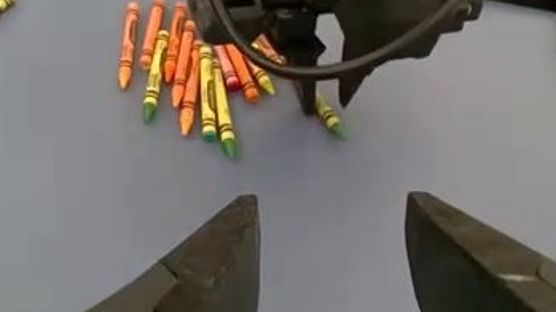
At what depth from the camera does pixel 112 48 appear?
0.370 meters

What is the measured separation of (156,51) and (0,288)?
18.7 centimetres

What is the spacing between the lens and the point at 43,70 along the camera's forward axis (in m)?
0.343

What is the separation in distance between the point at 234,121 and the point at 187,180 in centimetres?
5.9

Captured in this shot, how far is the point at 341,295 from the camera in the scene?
281mm

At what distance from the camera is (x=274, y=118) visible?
0.357m

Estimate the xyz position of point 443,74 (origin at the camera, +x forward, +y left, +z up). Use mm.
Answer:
(431, -139, 69)

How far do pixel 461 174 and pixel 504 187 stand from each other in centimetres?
3.2

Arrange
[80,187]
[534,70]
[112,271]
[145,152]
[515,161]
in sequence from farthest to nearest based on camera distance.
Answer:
[534,70], [515,161], [145,152], [80,187], [112,271]

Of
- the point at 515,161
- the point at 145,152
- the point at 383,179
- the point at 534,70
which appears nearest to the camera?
the point at 145,152

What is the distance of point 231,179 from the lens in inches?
12.46

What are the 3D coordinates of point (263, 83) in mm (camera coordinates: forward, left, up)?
(370, 10, 52)

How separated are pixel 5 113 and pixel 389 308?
25.3 centimetres

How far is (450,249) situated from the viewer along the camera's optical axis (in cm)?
8.3

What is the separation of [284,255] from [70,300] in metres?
0.111

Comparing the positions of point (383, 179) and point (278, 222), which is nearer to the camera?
point (278, 222)

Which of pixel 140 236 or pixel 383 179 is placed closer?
pixel 140 236

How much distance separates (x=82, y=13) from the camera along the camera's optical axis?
15.28 inches

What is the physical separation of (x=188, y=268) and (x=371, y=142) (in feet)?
0.984

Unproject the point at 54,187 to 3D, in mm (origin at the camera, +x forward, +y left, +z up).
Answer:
(289, 124, -17)

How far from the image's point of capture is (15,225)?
0.884 ft

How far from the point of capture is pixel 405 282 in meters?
0.294

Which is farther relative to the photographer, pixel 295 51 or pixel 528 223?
pixel 528 223
